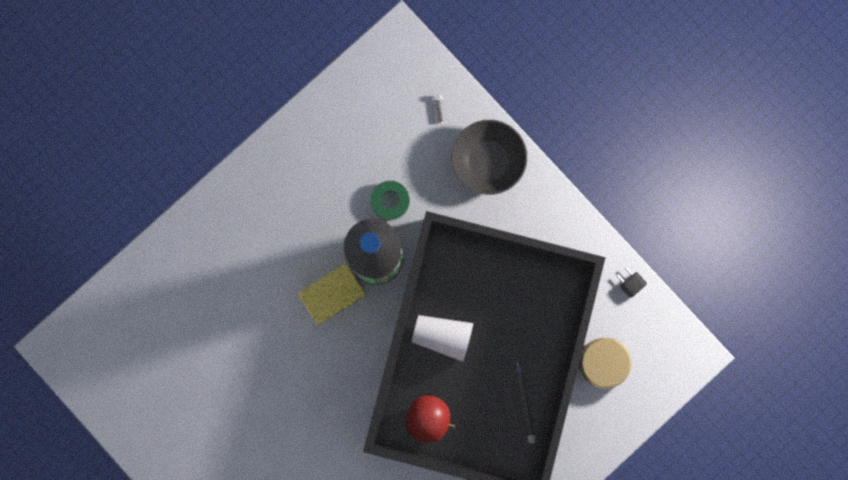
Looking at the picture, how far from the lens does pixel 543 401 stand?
242.5 cm

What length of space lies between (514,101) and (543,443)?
1116 millimetres

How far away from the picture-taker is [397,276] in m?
2.45

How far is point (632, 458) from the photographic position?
3244mm

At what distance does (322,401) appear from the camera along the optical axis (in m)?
2.43

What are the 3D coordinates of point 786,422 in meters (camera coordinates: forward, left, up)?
(3.250, -0.815, -0.410)

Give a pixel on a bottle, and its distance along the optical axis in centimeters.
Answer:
[374,251], 214.4 centimeters

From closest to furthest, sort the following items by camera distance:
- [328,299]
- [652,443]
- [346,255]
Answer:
[346,255]
[328,299]
[652,443]

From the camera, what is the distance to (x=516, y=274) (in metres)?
2.44

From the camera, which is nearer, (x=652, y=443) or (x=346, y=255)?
(x=346, y=255)

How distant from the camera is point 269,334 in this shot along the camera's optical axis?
2441 millimetres

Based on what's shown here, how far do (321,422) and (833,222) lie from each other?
1444 mm

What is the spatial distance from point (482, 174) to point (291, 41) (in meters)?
1.02

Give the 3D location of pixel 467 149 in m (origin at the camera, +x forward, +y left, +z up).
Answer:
(2.459, -0.074, 0.154)

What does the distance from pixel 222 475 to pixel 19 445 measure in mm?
1014

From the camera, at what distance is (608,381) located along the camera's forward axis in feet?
7.86

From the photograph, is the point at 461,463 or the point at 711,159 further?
the point at 711,159

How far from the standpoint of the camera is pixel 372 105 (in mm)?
2476

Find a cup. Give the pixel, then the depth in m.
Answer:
[443,336], 2.376 m
